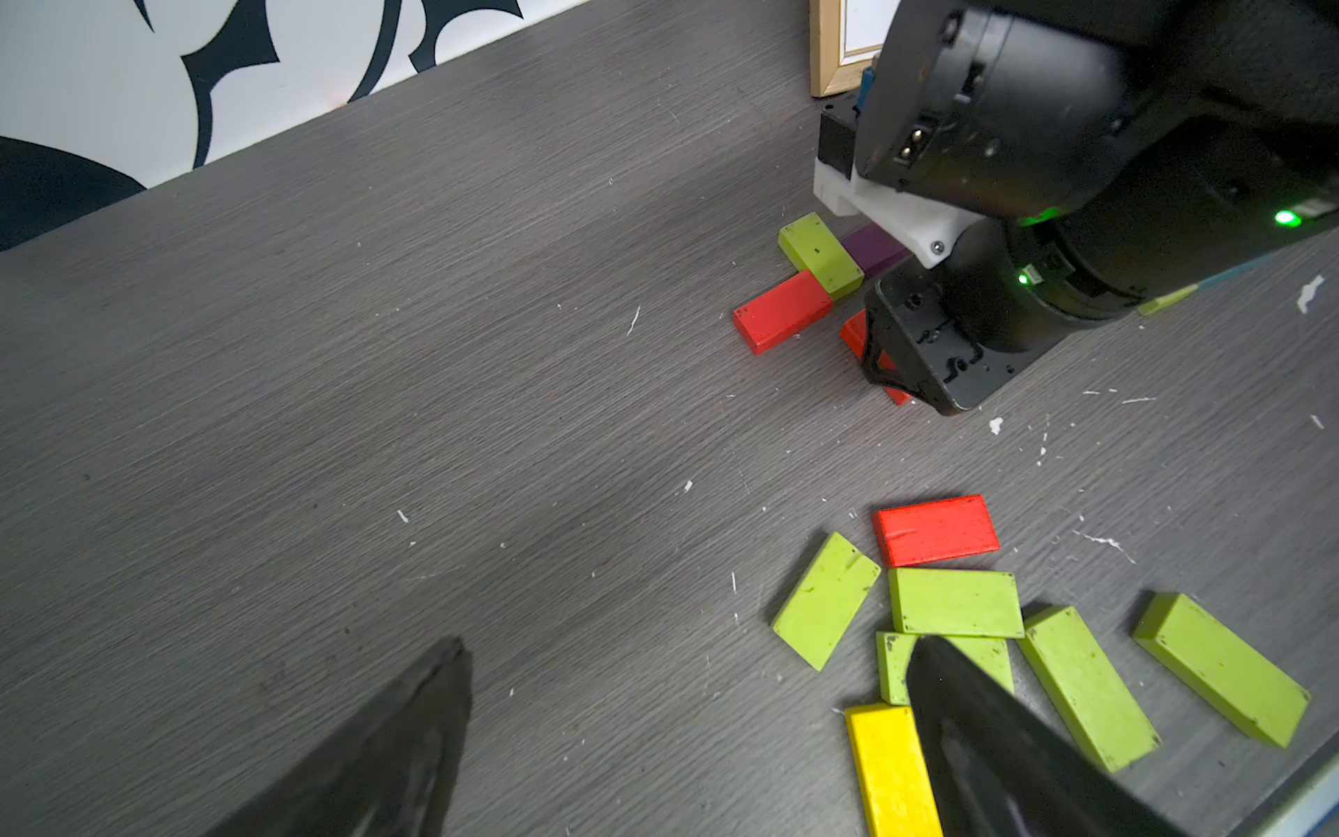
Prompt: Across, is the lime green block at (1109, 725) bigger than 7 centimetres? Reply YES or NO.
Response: NO.

